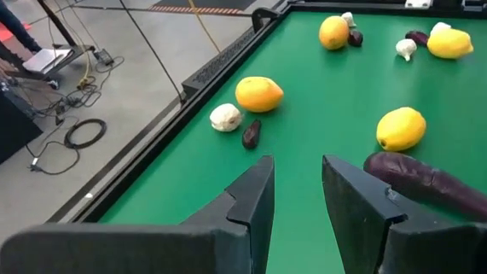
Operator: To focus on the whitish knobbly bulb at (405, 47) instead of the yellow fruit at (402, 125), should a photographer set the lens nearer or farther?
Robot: farther
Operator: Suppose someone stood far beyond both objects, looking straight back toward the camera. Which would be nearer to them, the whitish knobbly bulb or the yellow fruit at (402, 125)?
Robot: the whitish knobbly bulb
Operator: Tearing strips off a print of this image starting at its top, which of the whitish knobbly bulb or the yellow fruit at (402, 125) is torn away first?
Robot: the whitish knobbly bulb
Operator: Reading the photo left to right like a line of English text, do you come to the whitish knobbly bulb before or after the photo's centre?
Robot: after
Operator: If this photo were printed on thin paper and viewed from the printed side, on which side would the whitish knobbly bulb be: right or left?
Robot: right
